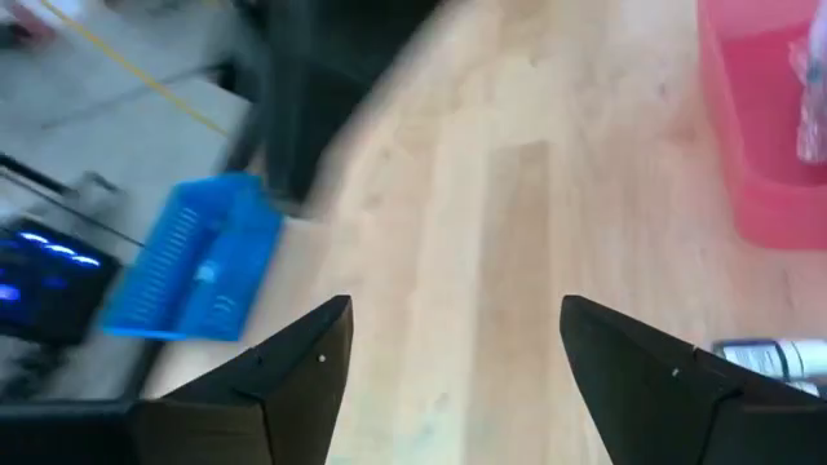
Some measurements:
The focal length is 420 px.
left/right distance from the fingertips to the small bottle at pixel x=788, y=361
155 millimeters to the right

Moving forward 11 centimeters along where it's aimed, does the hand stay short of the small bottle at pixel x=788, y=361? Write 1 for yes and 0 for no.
0

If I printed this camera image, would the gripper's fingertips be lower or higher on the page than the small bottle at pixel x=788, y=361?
higher

